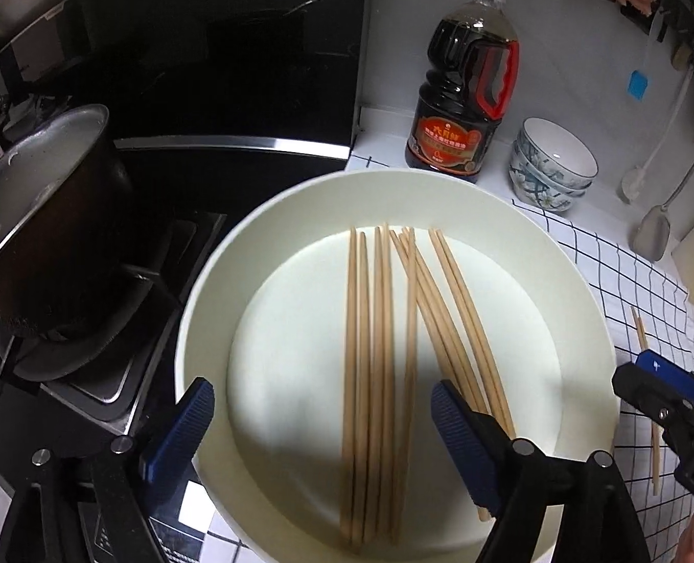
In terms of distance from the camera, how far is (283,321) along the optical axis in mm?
217

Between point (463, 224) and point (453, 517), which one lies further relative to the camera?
point (463, 224)

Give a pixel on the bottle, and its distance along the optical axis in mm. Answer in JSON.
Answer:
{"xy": [461, 95], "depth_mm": 273}

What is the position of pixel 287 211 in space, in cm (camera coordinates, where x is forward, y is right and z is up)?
(21.6, -4.2, 5.0)

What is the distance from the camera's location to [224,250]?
0.581ft

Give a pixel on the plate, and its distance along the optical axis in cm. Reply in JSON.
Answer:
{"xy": [216, 324], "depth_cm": 18.1}

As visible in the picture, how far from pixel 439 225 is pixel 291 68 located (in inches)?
9.39

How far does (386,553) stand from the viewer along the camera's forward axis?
0.443 ft

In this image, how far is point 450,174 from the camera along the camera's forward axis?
0.344 meters

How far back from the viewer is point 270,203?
0.202 m

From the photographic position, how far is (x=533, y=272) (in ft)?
0.789

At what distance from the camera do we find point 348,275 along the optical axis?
0.240 m

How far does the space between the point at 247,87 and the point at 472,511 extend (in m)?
0.464

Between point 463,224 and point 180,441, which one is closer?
point 180,441

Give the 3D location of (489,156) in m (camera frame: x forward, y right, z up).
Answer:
(0.399, 0.209, 0.182)

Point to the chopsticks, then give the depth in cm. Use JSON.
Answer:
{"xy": [374, 381], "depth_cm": 19.6}

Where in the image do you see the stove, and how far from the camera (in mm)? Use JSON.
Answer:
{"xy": [119, 381], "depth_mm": 192}

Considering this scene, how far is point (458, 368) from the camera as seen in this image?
0.207m

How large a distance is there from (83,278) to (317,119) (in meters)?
0.307

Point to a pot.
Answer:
(32, 227)

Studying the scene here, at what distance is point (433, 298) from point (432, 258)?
0.140 feet

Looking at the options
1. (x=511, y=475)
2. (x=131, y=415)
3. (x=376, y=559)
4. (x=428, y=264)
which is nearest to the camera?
(x=511, y=475)
